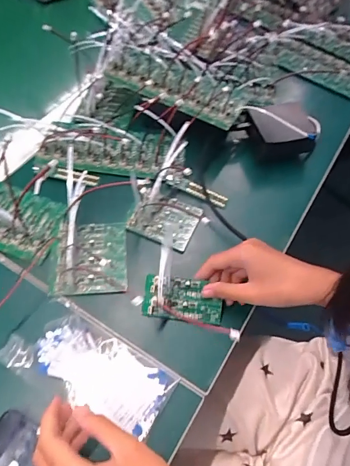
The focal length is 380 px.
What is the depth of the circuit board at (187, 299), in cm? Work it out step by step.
Edges: (143, 295), (223, 305)
True size ≈ 8.5 cm
Size in the image = √((223 − 143)² + (305 − 295)²) = 81 px
Distance = focal length × true size ÷ size in the image = 380 × 8.5 ÷ 81 = 39.9 cm
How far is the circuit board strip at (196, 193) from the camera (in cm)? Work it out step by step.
Edges: (166, 176), (226, 204)
True size ≈ 8.6 cm
Size in the image = √((226 − 166)² + (204 − 176)²) = 66 px
Distance = focal length × true size ÷ size in the image = 380 × 8.6 ÷ 66 = 49.5 cm
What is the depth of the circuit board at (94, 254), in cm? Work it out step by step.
Edges: (55, 258), (126, 258)
True size ≈ 8.1 cm
Size in the image = 126 − 55 = 71 px
Distance = focal length × true size ÷ size in the image = 380 × 8.1 ÷ 71 = 43.4 cm
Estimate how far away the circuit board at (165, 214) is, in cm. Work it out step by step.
Edges: (135, 207), (193, 233)
True size ≈ 7.9 cm
Size in the image = √((193 − 135)² + (233 − 207)²) = 64 px
Distance = focal length × true size ÷ size in the image = 380 × 7.9 ÷ 64 = 46.9 cm
